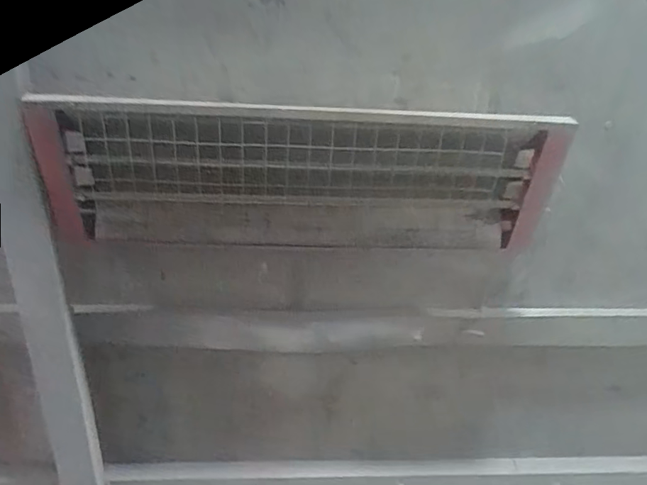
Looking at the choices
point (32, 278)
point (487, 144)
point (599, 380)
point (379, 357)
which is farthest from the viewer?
point (599, 380)

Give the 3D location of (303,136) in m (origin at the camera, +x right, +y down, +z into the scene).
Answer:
(-0.023, -0.120, 0.627)

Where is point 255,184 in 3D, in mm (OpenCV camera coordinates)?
(-82, -71, 670)

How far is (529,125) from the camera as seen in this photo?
652mm

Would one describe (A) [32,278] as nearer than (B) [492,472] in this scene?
Yes

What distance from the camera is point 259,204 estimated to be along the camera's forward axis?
68.8cm

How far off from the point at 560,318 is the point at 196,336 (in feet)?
1.864

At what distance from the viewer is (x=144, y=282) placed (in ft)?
2.587

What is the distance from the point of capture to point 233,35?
0.689 metres

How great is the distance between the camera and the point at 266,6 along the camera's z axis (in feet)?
2.114

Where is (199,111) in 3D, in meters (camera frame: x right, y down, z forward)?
(-0.135, -0.143, 0.604)

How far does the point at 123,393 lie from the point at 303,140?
1.765 ft

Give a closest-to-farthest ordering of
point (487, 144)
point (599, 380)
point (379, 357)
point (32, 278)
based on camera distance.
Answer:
point (487, 144) → point (32, 278) → point (379, 357) → point (599, 380)

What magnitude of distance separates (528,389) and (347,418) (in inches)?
12.58

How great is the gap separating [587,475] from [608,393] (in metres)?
0.172

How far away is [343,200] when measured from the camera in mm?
702

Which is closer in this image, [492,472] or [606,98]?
[606,98]

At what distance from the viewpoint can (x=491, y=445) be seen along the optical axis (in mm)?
1026

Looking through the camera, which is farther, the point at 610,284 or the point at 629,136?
the point at 610,284

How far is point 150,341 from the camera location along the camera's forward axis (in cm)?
84.4

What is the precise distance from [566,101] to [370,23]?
10.76 inches

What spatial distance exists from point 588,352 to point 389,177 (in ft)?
1.667

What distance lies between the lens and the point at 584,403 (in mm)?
1001
